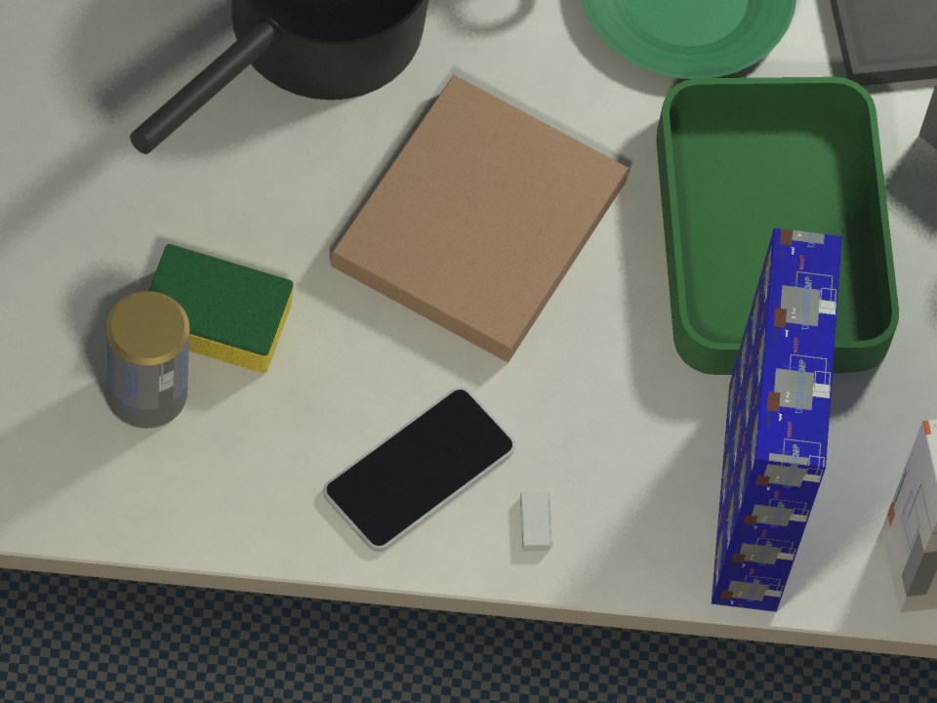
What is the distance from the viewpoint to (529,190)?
3607 millimetres

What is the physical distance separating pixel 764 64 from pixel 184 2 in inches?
19.70

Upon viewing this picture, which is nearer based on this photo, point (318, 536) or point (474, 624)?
point (318, 536)

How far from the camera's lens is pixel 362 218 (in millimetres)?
3583

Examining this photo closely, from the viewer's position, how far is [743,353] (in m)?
3.465

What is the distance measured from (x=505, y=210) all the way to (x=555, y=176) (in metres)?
0.055

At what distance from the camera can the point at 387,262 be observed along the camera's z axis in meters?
3.566

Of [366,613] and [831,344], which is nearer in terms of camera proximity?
[831,344]

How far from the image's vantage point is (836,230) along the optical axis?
11.934 feet

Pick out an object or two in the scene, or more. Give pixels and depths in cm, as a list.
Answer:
- sponge [225, 306]: 352.3 cm
- phone [419, 470]: 350.2 cm

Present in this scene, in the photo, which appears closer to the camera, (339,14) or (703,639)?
(339,14)

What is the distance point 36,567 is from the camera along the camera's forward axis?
347.0 centimetres

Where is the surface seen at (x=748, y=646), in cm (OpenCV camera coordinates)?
(27.0, 28.5, 416.3)

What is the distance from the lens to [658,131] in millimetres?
3653

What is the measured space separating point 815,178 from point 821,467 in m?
0.485

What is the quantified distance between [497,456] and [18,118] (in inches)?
19.89

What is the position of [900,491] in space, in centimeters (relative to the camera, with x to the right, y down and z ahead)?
(34.4, 11.2, 343.7)

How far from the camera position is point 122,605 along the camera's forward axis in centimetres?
413.5
